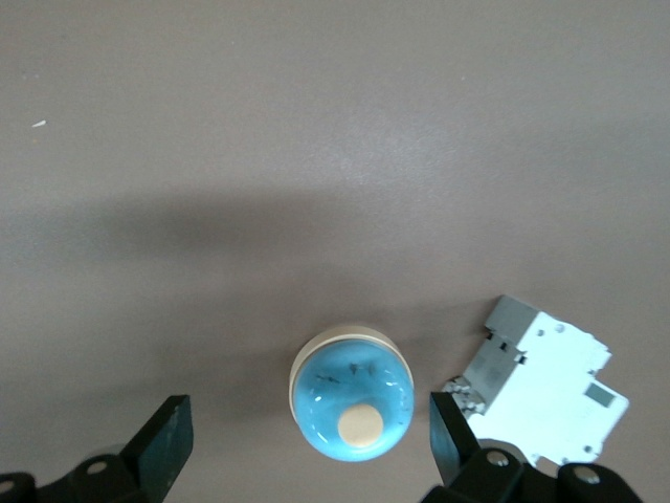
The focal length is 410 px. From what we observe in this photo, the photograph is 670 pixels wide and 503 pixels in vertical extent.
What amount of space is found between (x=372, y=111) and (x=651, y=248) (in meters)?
0.170

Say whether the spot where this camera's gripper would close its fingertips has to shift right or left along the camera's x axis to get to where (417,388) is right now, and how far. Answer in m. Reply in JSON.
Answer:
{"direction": "right", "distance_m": 0.054}

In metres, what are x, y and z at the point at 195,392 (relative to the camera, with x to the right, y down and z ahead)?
(-0.074, 0.073, 0.211)

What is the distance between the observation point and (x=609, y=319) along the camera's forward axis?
223 mm

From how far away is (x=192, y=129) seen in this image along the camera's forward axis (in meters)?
0.193

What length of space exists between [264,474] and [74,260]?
0.488ft

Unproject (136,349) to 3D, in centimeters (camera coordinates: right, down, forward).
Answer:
(-10.2, 4.9, 20.5)

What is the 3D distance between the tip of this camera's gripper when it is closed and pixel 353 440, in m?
0.031

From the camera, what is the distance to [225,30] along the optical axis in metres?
0.188

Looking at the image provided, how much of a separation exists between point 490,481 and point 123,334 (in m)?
0.181

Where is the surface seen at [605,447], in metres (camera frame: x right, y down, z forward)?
(0.156, 0.114, 0.234)

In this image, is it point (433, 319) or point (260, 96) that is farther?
point (433, 319)

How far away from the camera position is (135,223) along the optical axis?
19.7 cm

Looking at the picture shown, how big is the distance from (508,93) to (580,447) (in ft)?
0.580

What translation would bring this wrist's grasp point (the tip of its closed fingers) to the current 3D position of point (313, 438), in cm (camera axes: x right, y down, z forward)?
(0.0, 2.5, 2.1)

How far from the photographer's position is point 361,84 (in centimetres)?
19.6

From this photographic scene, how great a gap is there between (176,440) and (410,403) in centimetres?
10.5

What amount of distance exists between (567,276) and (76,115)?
26.1 cm

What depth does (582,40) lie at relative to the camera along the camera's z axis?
202mm

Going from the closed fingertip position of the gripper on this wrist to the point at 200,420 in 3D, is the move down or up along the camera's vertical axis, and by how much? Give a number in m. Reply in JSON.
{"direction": "down", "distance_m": 0.029}

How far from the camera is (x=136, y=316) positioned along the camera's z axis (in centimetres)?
20.3

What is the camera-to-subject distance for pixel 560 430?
0.191 metres

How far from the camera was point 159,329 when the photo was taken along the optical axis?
8.07 inches
